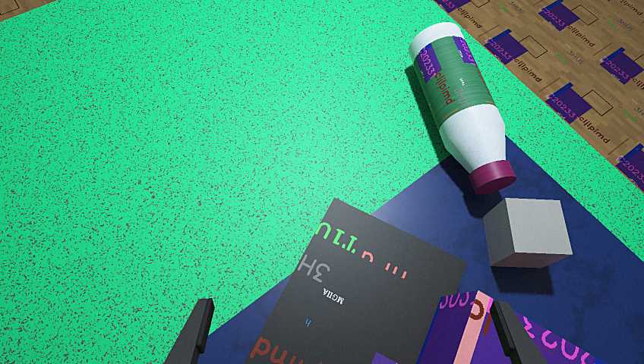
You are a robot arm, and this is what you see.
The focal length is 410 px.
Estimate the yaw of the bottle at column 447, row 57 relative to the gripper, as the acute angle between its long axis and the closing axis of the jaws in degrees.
77
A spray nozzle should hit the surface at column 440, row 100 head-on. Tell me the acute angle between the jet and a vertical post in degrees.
65
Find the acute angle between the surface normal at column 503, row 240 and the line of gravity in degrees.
90
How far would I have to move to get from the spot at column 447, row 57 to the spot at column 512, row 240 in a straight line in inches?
5.9
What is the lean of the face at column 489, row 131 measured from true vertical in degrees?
70
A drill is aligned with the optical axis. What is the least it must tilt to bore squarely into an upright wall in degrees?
65
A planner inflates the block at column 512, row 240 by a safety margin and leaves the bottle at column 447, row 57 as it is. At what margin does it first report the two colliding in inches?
0.6
